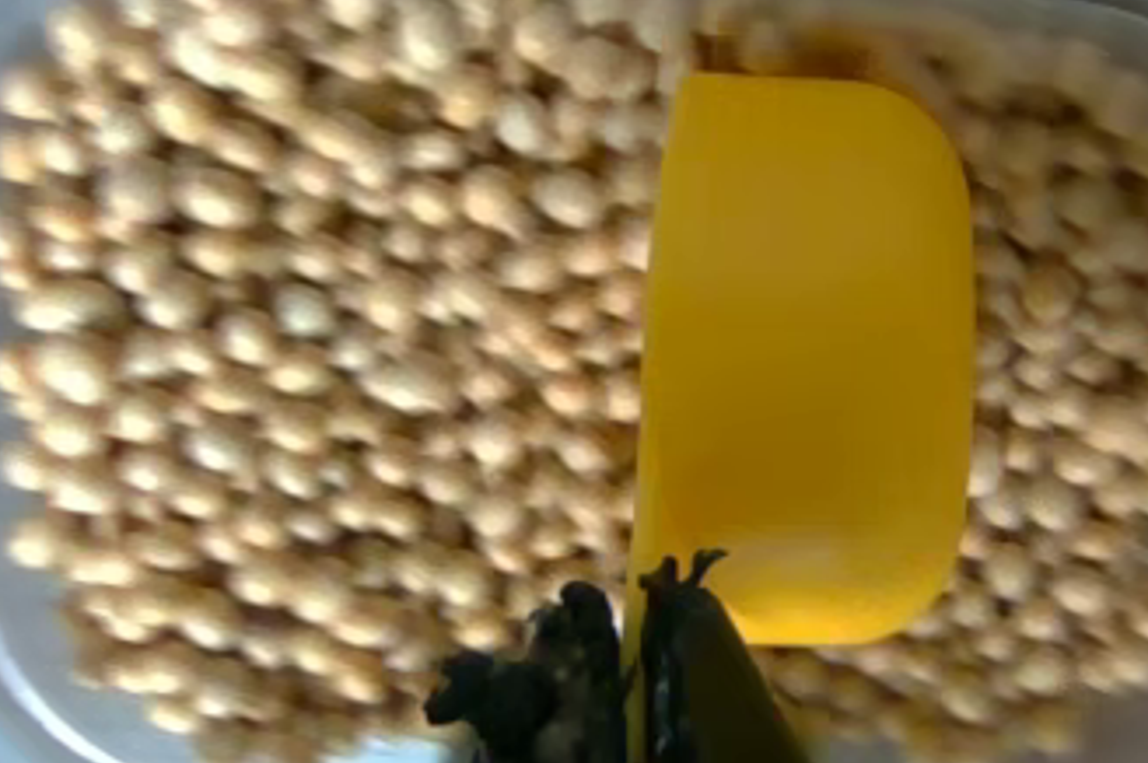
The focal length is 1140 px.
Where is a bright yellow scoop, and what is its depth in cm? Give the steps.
Position in the image: (803, 439)
Edges: (646, 354), (971, 370)
Apparent span = √((971 - 646)² + (370 - 354)²) = 325 px
Physical span ≈ 3.3 cm
Depth = focal length × physical span / apparent span = 1140 × 3.3 / 325 = 11.6 cm
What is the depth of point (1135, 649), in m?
0.139
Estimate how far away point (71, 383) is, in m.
0.124
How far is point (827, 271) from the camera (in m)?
0.114
